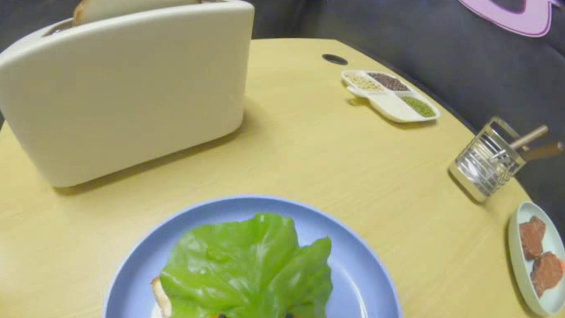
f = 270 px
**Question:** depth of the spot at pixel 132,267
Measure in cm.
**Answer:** 14.7 centimeters

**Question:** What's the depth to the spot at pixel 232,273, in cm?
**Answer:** 13.2 centimeters

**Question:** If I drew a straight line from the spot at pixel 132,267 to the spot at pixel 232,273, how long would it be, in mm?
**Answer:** 76 millimeters

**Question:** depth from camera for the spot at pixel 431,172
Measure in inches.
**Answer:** 13.0 inches

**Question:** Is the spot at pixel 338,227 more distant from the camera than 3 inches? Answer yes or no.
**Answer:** yes

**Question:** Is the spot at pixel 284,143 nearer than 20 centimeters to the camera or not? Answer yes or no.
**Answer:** no

